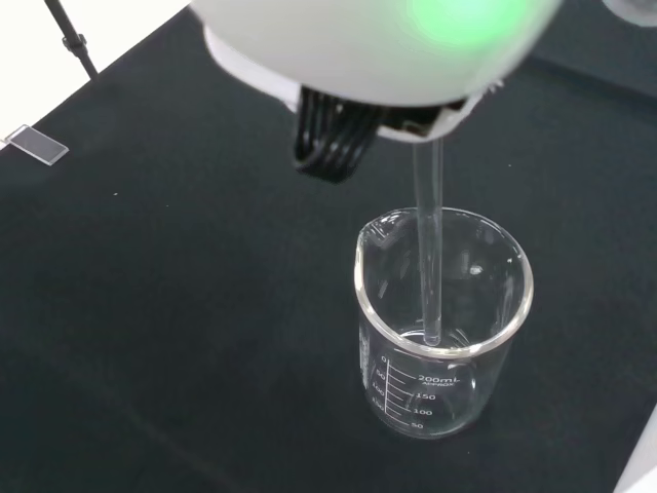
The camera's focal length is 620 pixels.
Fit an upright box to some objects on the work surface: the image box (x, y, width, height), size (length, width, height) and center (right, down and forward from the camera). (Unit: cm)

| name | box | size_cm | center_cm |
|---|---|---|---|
| clear glass beaker | [354, 208, 180, 231] | [6.8, 6.7, 10.0] | [4.7, 4.0, 28.6] |

